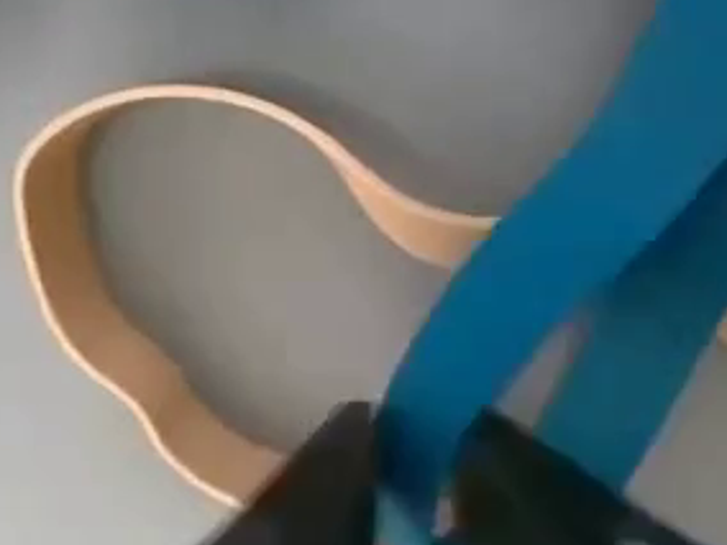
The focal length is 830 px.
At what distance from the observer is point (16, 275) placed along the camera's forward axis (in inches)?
5.47

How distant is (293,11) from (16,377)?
83 mm

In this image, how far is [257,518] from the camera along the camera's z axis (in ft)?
0.236

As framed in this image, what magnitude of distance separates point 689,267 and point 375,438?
0.045 meters

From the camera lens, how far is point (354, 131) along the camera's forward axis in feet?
0.389

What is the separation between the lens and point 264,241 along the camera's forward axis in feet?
0.418

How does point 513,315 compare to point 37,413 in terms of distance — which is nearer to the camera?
point 513,315

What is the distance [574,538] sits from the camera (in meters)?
0.068

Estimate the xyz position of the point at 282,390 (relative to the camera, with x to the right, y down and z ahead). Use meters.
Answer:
(-0.013, 0.020, 0.136)

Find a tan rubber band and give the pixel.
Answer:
(149, 385)

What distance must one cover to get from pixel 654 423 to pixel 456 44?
58mm

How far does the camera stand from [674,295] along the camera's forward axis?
0.352 ft

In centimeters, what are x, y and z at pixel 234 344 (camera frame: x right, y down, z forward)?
(-2.1, 1.2, 13.5)

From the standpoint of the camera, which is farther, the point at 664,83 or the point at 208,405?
the point at 208,405

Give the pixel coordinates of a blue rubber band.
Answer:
[664,216]

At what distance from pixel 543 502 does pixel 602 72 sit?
6.0cm

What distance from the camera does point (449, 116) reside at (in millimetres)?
115

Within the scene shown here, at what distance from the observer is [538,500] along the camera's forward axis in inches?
2.99

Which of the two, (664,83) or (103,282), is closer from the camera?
(664,83)
